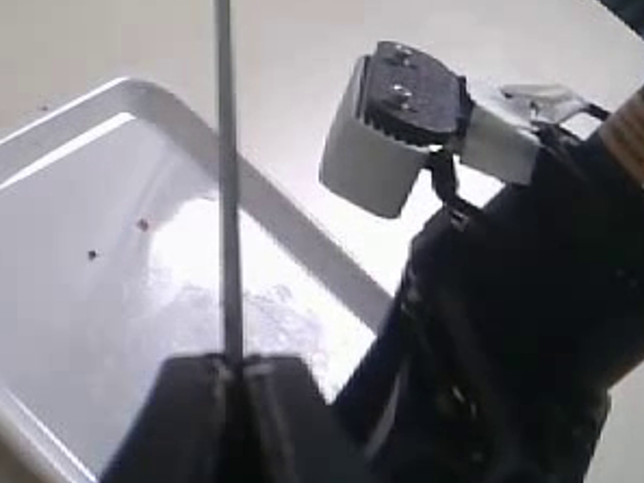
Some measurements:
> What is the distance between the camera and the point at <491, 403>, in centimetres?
about 28.4 centimetres
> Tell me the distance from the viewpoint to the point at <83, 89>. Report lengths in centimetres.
about 43.0 centimetres
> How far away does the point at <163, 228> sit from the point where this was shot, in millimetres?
about 418 millimetres
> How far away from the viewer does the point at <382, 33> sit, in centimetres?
about 65.8 centimetres
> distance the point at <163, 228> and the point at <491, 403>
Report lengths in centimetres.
about 17.7 centimetres
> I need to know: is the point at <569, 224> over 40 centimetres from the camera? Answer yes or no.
no
